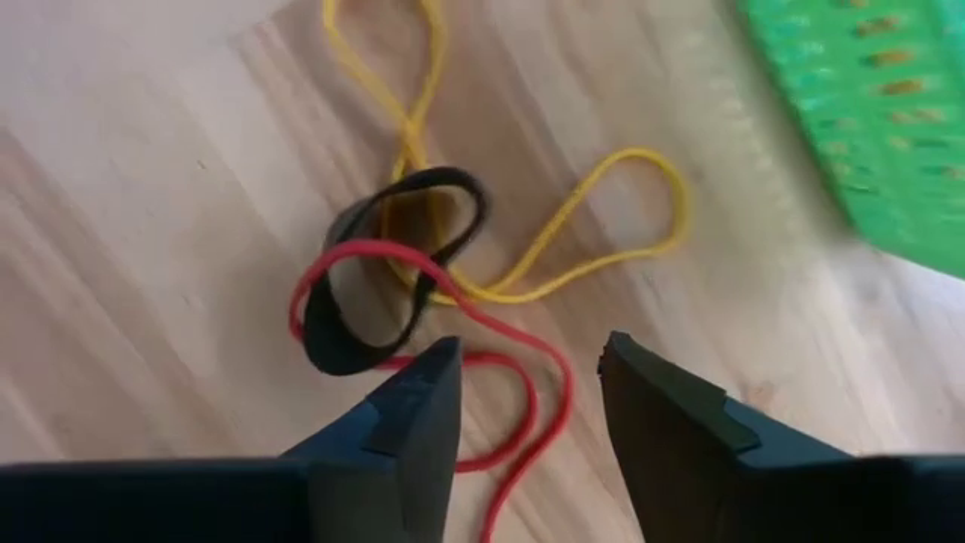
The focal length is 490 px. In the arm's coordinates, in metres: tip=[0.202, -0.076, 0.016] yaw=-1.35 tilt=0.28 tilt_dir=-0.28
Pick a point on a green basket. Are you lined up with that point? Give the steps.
Green basket: at (866, 55)
Spot straight below the gripper: (516, 327)
Offset right in the picture ~ 0.071 m
Offset up in the picture ~ 0.065 m
Picture right, in the arm's axes = (cos(yaw), sin(yaw)) = (cos(-1.35), sin(-1.35)) = (0.219, -0.976)
Picture up, in the arm's axes = (-sin(yaw), cos(yaw)) = (0.976, 0.219)
Move = offset right * picture right + offset up * picture up = 0.071 * (0.219, -0.976) + 0.065 * (0.976, 0.219) = (0.079, -0.055) m
Target = tip + move = (0.202, -0.076) + (0.079, -0.055) = (0.281, -0.131) m
Length of the move = sqrt(0.079**2 + (-0.055)**2) = 0.096 m
Lined up (within 0.02 m)? 0.096 >= 0.02, so no
